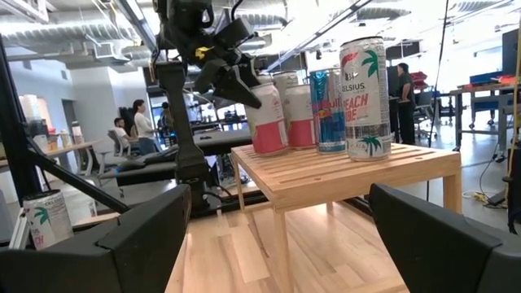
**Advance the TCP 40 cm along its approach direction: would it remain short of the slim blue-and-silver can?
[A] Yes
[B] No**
[B] No

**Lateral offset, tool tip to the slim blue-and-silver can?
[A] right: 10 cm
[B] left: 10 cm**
[A] right: 10 cm

